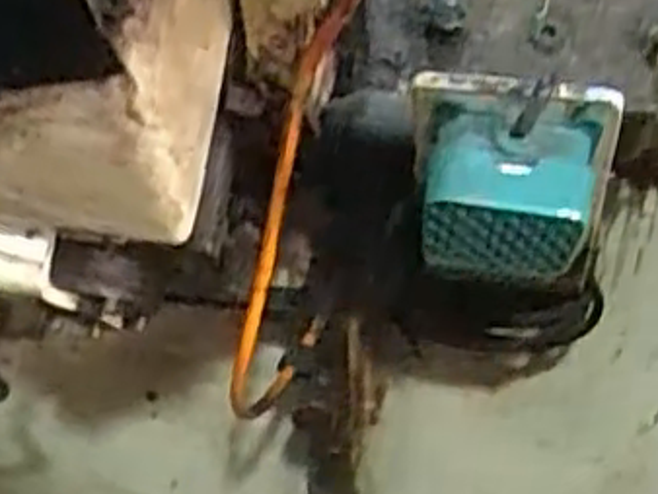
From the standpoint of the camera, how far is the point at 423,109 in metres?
0.468

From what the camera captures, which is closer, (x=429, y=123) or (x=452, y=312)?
(x=429, y=123)

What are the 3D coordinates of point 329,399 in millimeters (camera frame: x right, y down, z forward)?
(0, 88, 682)

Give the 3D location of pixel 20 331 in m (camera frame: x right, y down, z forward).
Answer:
(-0.200, 0.056, 0.791)

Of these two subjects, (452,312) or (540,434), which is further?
(540,434)

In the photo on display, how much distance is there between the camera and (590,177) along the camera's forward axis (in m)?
0.452

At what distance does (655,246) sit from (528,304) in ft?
0.321

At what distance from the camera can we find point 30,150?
1.357ft

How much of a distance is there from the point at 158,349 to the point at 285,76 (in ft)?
1.004

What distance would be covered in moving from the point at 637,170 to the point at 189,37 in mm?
272

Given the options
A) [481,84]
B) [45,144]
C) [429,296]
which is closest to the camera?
[45,144]

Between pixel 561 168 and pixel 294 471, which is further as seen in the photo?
pixel 294 471

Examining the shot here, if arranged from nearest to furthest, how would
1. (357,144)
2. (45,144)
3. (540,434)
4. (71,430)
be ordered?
(45,144) → (357,144) → (540,434) → (71,430)

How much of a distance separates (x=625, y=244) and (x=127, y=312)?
0.276m

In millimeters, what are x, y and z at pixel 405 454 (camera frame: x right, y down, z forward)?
(49, 133, 757)

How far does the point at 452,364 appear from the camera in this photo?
0.704 metres

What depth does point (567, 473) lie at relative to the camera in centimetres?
74.1

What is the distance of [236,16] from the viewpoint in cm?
46.4

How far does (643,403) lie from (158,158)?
39.3cm

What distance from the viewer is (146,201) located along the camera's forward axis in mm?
431

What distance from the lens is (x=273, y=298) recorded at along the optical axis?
2.213ft

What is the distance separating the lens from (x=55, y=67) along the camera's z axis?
37.5 centimetres

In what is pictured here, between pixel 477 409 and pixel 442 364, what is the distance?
0.043 m
